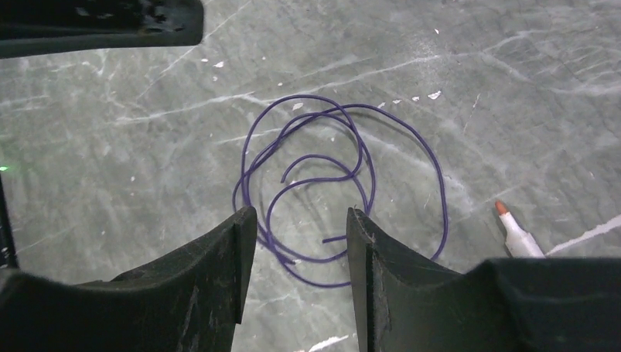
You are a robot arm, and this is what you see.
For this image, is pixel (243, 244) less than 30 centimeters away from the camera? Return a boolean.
true
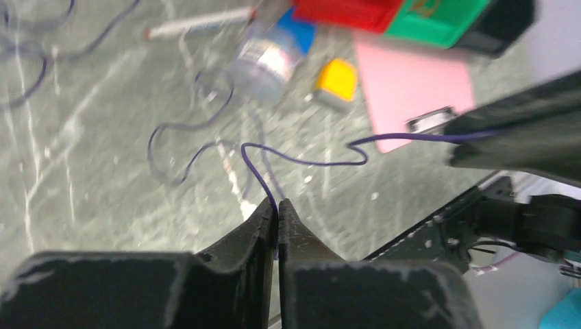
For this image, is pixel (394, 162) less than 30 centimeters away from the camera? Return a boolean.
false
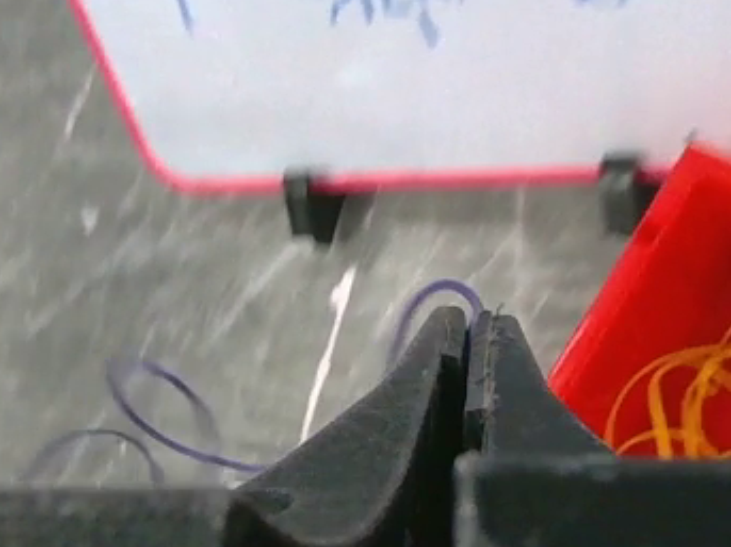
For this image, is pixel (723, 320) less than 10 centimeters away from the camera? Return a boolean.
false
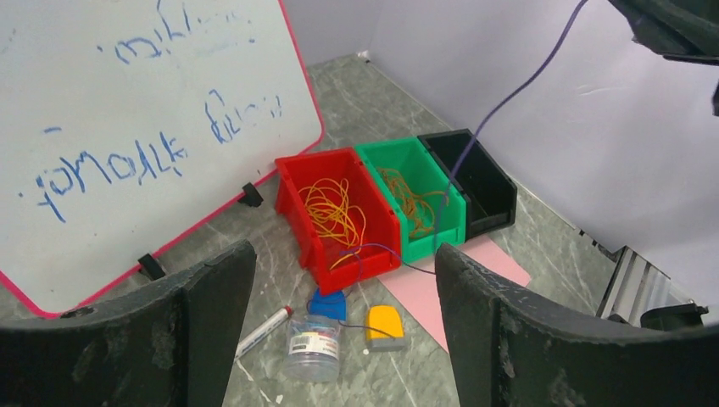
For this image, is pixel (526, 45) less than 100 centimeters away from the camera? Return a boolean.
true
